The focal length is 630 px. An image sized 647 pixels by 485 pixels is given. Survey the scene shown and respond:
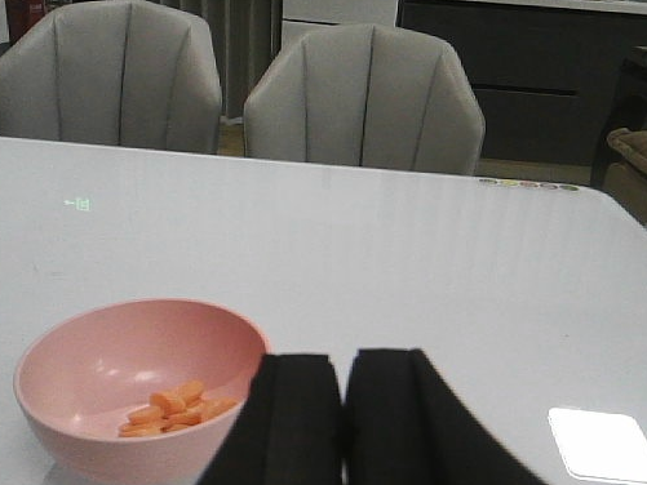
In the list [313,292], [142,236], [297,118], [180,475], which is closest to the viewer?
[180,475]

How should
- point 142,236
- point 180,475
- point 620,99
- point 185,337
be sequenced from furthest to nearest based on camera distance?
point 620,99, point 142,236, point 185,337, point 180,475

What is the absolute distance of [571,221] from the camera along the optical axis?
0.773 metres

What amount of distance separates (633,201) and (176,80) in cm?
108.5

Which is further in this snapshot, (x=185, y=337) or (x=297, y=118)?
(x=297, y=118)

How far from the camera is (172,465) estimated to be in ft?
1.027

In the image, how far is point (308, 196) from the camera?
79.2cm

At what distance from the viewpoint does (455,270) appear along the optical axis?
0.628 metres

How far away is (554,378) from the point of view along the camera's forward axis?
47.2 cm

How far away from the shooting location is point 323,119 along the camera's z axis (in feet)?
4.333

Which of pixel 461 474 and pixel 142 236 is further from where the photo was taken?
pixel 142 236

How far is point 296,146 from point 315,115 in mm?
78

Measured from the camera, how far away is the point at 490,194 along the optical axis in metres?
0.842

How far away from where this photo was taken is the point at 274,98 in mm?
1255

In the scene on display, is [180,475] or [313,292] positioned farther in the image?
[313,292]

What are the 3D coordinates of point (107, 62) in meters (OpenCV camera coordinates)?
(-0.463, -0.387, 1.368)

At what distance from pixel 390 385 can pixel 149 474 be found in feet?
0.778

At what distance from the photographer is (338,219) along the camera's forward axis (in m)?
0.727

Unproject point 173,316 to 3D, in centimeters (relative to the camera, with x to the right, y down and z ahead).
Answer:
(-9.7, 4.8, 41.5)

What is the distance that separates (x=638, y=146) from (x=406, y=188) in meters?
0.960

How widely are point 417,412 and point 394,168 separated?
1242mm

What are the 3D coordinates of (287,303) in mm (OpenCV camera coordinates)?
(-31, 52, 544)

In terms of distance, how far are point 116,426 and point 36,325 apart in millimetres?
146
